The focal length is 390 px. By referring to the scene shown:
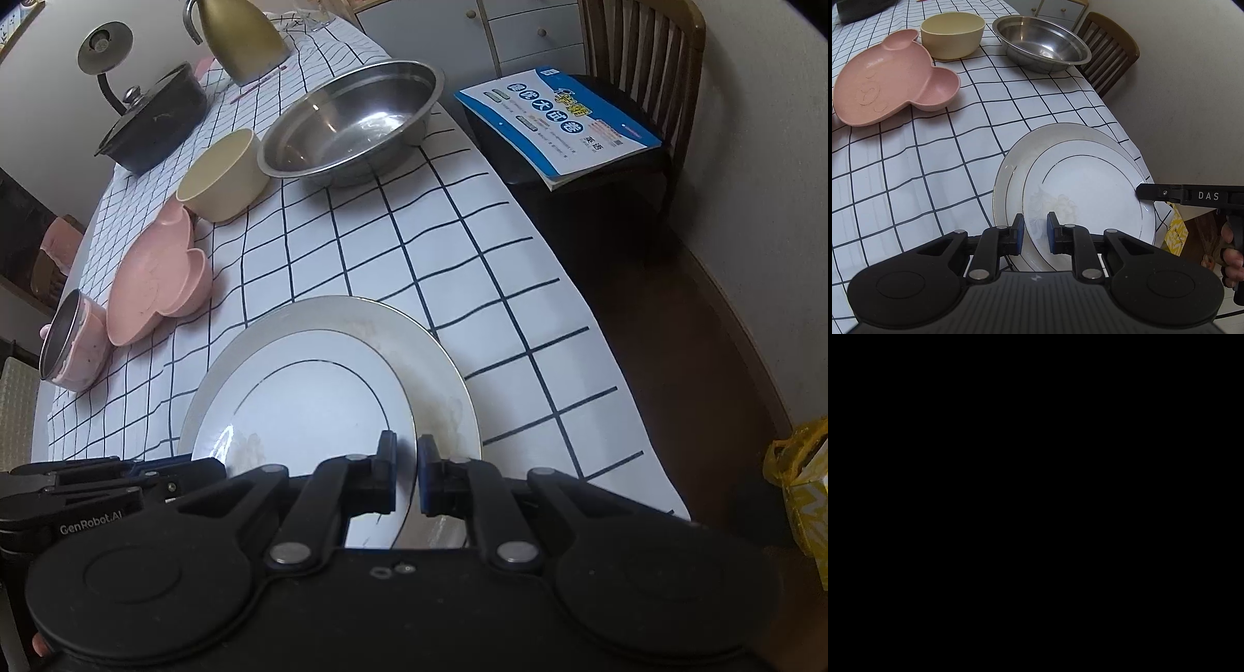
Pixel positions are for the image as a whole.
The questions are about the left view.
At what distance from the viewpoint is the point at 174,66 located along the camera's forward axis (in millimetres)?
759

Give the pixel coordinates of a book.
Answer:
(559, 119)

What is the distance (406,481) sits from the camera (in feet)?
0.470

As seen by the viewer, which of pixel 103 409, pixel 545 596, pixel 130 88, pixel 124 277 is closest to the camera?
pixel 545 596

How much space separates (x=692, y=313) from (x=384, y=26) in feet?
3.472

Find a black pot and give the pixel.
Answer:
(154, 119)

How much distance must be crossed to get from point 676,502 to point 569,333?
0.111 m

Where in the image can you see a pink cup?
(72, 341)

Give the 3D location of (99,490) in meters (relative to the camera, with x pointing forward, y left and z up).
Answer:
(0.127, 0.144, -0.064)

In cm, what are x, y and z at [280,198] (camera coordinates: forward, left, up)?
(35.2, 12.9, 15.6)

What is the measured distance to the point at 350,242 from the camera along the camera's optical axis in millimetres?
289

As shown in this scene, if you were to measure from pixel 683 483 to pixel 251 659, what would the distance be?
3.187 ft

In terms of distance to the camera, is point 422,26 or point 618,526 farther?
point 422,26

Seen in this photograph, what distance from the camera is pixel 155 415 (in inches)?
11.55

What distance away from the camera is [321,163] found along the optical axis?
0.351 m

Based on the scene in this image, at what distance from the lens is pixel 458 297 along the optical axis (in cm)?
23.6

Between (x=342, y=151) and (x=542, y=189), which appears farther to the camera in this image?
(x=542, y=189)

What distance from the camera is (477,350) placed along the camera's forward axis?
219mm

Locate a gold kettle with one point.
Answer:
(238, 36)

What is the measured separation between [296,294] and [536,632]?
0.921ft

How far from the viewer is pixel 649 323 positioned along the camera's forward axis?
865mm
